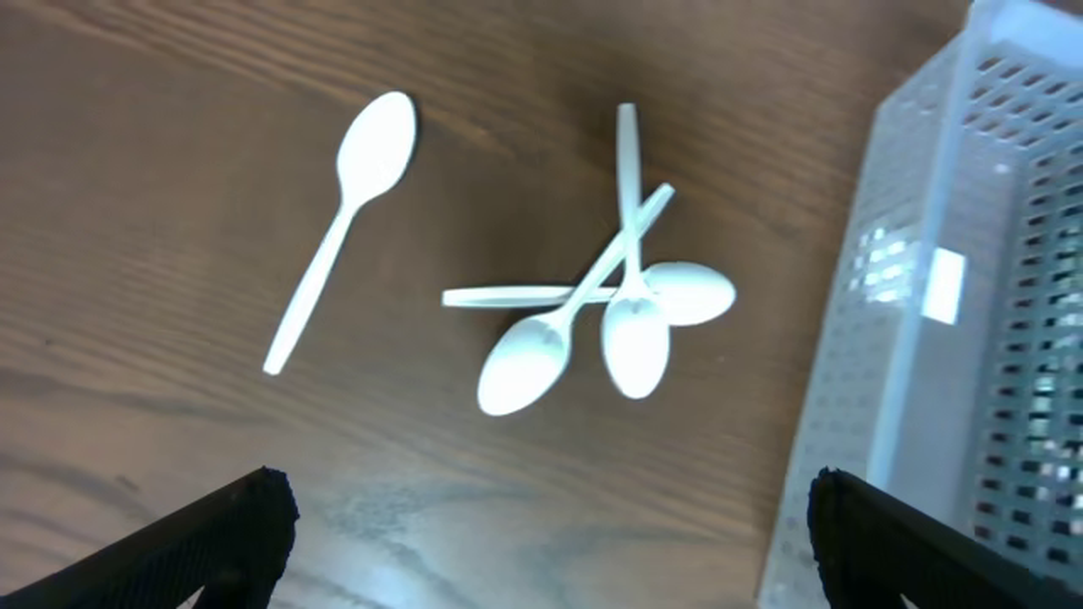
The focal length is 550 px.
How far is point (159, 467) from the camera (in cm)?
28.5
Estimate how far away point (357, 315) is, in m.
0.305
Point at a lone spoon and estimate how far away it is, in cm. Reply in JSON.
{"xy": [339, 220], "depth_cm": 31.0}
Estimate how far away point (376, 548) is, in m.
0.289
